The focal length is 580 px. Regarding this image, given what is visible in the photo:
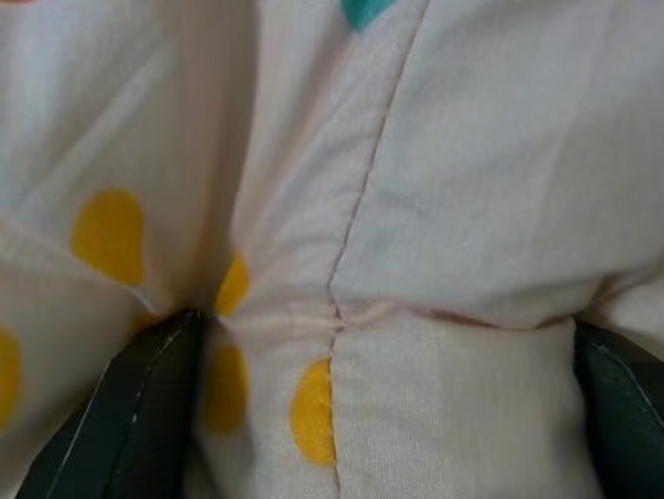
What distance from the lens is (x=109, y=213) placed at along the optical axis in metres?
0.081

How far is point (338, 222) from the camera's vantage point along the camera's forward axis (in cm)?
8.2

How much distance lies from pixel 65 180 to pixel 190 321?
31mm

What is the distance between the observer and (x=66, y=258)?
8.0 cm

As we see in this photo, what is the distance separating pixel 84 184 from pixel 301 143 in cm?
3.0

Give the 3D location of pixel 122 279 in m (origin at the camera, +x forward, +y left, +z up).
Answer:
(0.087, 0.032, -0.004)

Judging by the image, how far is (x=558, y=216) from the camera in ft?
0.254

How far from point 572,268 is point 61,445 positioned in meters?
0.071

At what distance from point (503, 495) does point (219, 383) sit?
0.046m

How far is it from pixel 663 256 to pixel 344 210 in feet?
0.159

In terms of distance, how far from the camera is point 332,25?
7.4cm

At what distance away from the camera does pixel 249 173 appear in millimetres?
91

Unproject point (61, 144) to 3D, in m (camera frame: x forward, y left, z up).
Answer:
(0.074, 0.035, 0.014)

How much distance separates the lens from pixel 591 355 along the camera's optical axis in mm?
87

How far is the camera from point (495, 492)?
2.98 inches

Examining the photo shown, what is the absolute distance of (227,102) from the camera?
0.087 metres

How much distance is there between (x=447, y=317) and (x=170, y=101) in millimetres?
50

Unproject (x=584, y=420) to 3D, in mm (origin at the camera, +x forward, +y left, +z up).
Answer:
(88, -39, -26)
